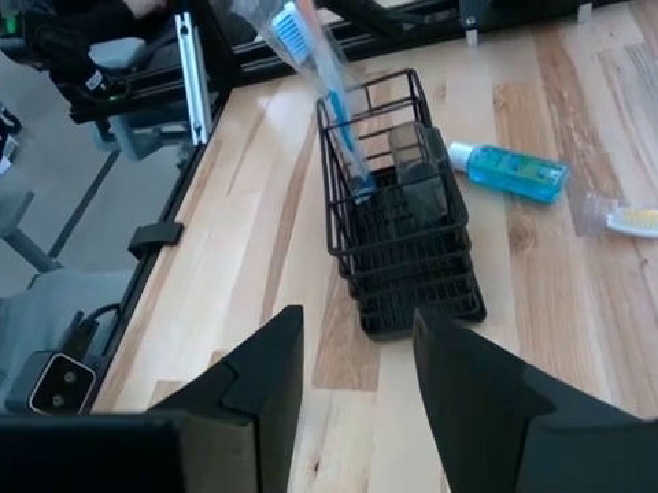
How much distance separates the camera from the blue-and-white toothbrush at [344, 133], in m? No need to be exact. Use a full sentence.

The blue-and-white toothbrush at [344, 133] is at a depth of 0.31 meters.

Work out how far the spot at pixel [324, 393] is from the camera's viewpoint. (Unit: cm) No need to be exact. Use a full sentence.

The z-distance from the camera to the spot at pixel [324, 393] is 30 centimeters.

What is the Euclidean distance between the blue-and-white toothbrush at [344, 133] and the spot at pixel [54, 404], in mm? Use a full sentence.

The vector from the blue-and-white toothbrush at [344, 133] to the spot at pixel [54, 404] has a length of 290 millimeters.

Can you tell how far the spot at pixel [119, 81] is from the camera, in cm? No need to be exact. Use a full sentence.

Measured from the camera, the spot at pixel [119, 81] is 66 centimeters away.

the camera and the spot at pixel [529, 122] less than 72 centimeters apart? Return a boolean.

true

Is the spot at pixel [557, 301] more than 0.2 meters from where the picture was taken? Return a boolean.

true

